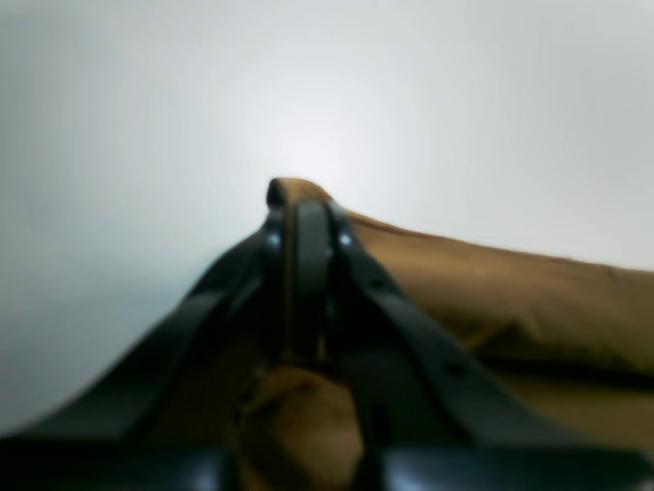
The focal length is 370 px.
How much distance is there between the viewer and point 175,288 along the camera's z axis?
174mm

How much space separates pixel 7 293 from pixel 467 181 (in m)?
0.24

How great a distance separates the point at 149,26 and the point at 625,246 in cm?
29.9

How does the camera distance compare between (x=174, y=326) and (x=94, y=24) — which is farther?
(x=94, y=24)

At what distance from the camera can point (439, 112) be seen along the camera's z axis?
21.9 centimetres

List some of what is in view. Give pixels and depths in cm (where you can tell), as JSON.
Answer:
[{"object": "shirt", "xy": [535, 299]}, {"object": "table", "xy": [59, 136], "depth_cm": 19.3}]

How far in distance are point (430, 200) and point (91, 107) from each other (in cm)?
19.6

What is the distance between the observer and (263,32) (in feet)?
0.75

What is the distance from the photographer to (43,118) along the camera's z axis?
0.641ft

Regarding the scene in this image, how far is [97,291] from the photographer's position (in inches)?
6.70

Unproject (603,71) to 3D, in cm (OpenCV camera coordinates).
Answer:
(16.8, -10.6, 23.9)

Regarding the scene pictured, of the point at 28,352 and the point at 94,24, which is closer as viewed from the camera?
the point at 28,352

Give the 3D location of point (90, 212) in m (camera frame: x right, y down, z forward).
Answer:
(-0.122, -0.017, 0.181)

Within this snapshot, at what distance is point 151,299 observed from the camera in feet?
0.56

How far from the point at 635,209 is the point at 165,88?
10.59 inches

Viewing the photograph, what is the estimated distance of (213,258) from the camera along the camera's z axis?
0.590 feet

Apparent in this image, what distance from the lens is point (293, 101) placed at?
0.698 feet

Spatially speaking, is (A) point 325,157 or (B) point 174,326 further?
(A) point 325,157
